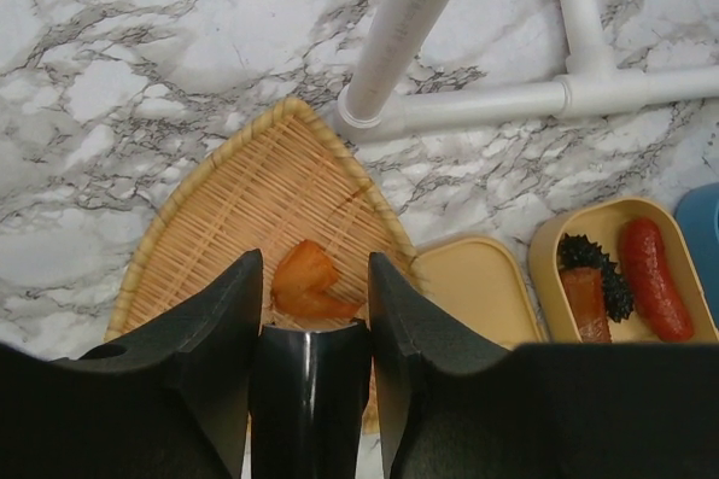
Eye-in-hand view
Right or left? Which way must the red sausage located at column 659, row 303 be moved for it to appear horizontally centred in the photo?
Left
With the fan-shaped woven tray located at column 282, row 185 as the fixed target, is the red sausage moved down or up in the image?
Up
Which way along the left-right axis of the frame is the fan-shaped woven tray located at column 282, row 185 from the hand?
Left
